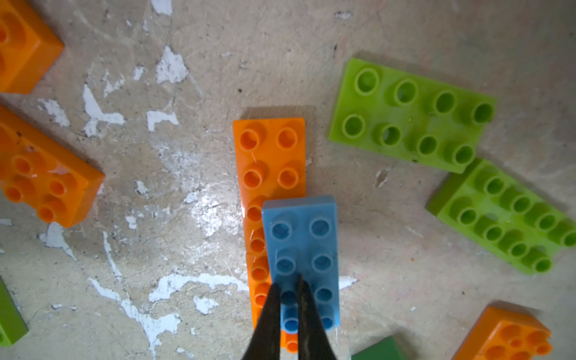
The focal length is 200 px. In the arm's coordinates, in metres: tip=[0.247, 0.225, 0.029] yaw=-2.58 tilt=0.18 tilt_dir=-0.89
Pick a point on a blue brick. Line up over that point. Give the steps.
Blue brick: pixel (300, 243)
Spot straight below the gripper: (287, 294)
Error right in the image ~ 0.006 m
Error up in the image ~ 0.026 m
Image right, in the arm's axes = (cos(yaw), sin(yaw)) = (cos(-2.58), sin(-2.58)) = (-0.846, -0.533)
Image up, in the arm's axes = (-sin(yaw), cos(yaw)) = (0.533, -0.846)
Move = error right * image right + error up * image up = 0.006 * (-0.846, -0.533) + 0.026 * (0.533, -0.846) = (0.009, -0.025) m
Target = tip + move = (0.247, 0.225) + (0.009, -0.025) = (0.256, 0.200) m
Length of the move = sqrt(0.009**2 + (-0.025)**2) = 0.027 m
Already lined up (within 0.02 m)? 0.027 >= 0.02, so no
